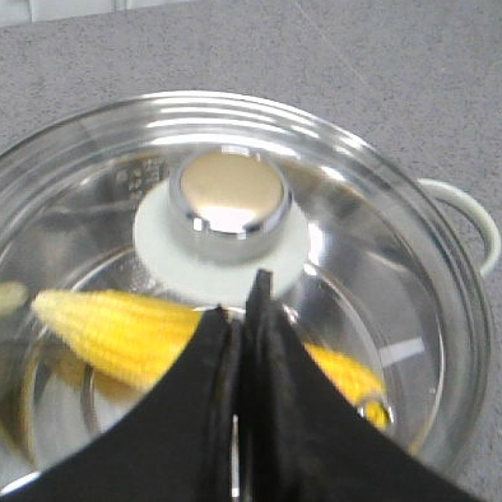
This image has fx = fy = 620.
As the camera sees it, getting the round knob seen at x=231, y=198 to the pot seen at x=84, y=208 takes a move of 8.0 cm to the left, 0.3 cm down and 10.5 cm forward.
The round knob seen at x=231, y=198, as compared with the corn seen at x=129, y=335, is found further to the right in the image.
In this shot, the vertical image direction of the corn seen at x=129, y=335 with respect to the round knob seen at x=231, y=198 is down.
